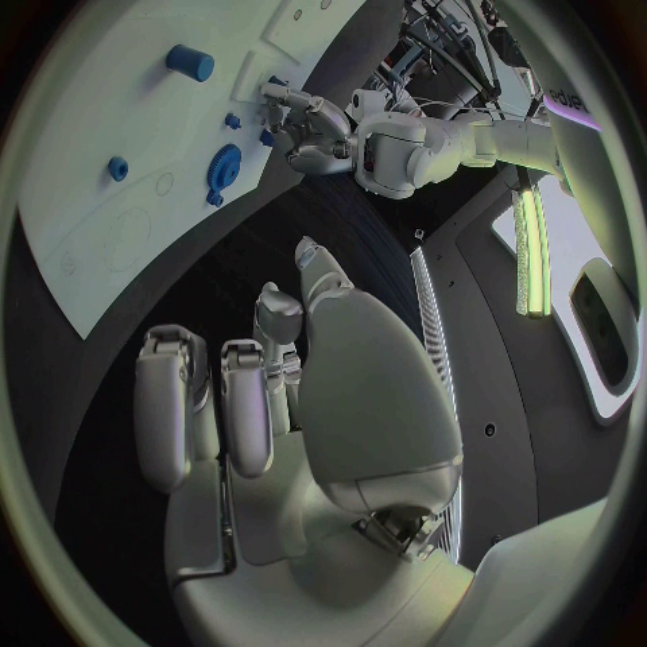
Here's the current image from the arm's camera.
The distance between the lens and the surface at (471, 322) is 138.9 centimetres.
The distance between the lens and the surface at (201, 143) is 14.5 centimetres.
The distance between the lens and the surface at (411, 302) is 197.8 centimetres.
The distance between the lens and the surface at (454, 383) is 130.5 centimetres.
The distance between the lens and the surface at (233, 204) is 34.5 centimetres.
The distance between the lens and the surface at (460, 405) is 117.8 centimetres.
